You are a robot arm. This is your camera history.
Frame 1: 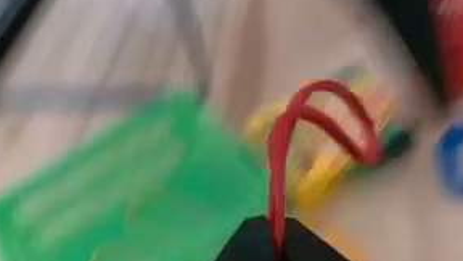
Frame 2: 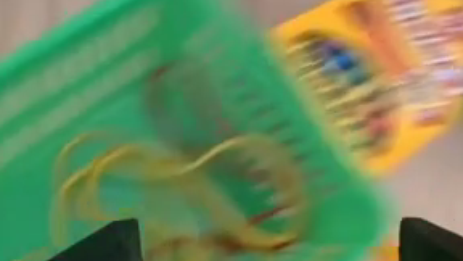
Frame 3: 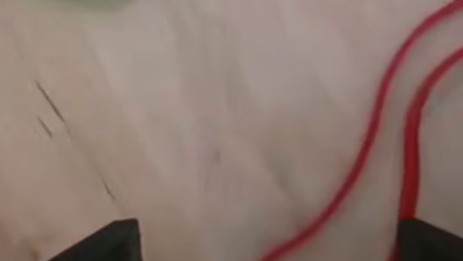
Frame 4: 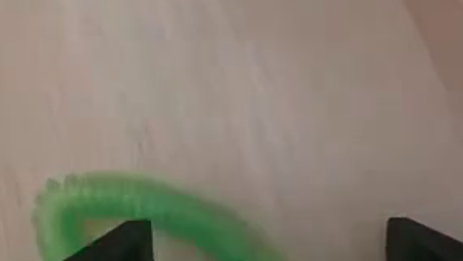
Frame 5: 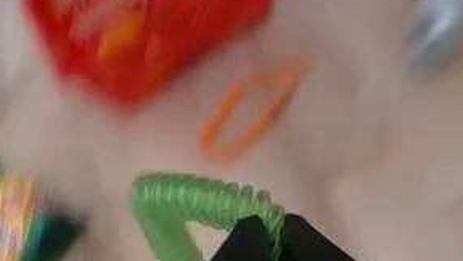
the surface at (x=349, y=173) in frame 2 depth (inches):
7
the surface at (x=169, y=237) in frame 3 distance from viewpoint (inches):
4
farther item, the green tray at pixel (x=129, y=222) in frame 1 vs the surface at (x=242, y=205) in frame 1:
green tray at pixel (x=129, y=222) in frame 1
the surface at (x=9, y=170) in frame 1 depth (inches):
17
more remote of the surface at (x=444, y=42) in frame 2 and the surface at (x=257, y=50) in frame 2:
surface at (x=444, y=42) in frame 2
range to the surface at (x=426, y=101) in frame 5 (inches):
11
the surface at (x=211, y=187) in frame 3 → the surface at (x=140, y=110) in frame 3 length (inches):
1
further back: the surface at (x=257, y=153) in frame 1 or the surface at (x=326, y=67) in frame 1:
surface at (x=326, y=67) in frame 1
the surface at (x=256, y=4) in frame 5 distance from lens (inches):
13
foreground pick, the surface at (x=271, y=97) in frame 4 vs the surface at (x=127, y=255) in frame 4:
surface at (x=127, y=255) in frame 4
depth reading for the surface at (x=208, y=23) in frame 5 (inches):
13
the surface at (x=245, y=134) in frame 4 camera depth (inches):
4
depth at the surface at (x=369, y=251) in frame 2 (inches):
6
